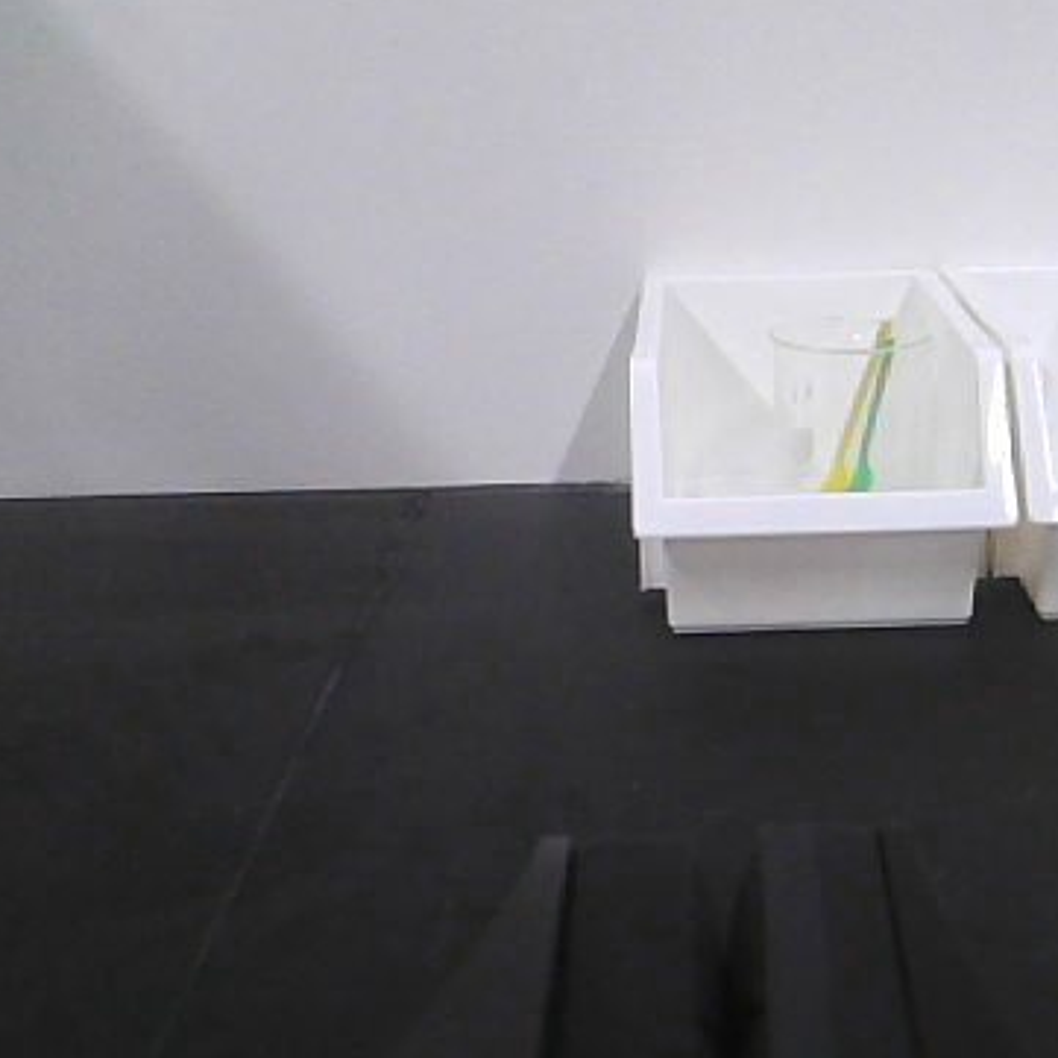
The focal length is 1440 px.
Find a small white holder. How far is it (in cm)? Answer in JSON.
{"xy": [745, 549], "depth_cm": 59.4}
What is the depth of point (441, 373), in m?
0.786
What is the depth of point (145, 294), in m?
0.765
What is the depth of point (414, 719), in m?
0.553
